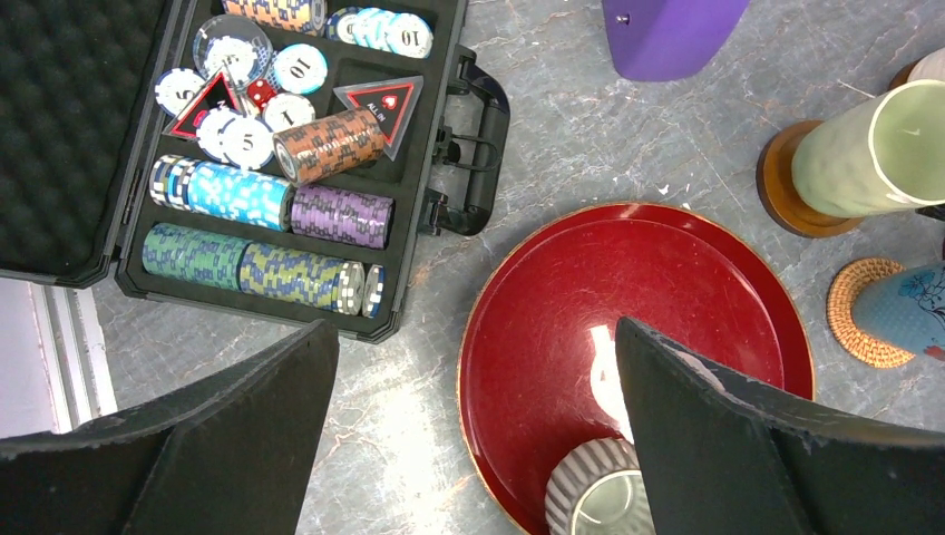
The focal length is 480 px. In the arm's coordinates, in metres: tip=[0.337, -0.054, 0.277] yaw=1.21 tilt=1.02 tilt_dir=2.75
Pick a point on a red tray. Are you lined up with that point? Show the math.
Red tray: at (637, 261)
Where the gripper would land, going straight down: (463, 333)
Offset right in the picture ~ 0.156 m
Offset up in the picture ~ 0.061 m
Picture right, in the arm's axes = (cos(yaw), sin(yaw)) = (cos(1.21), sin(1.21)) = (0.353, 0.936)
Picture up, in the arm's axes = (-sin(yaw), cos(yaw)) = (-0.936, 0.353)
Move = offset right * picture right + offset up * picture up = 0.156 * (0.353, 0.936) + 0.061 * (-0.936, 0.353) = (-0.002, 0.168) m
Target = tip + move = (0.337, -0.054) + (-0.002, 0.168) = (0.335, 0.114) m
Distance to move = sqrt((-0.002)**2 + 0.168**2) = 0.168 m
Lined up (within 0.02 m)? 0.168 >= 0.02, so no
